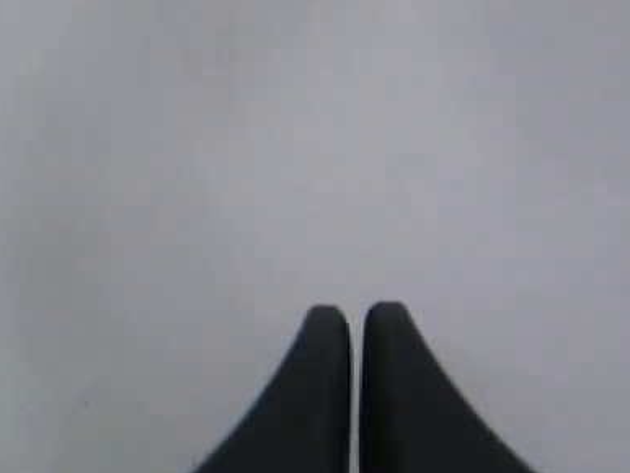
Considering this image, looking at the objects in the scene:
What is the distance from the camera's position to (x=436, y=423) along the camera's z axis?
86 millimetres

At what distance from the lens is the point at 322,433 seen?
86 mm

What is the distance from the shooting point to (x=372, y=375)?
4.00 inches

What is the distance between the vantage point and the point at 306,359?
0.100 m

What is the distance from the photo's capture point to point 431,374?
97mm

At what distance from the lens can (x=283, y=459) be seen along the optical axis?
0.263ft

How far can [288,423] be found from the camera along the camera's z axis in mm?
87
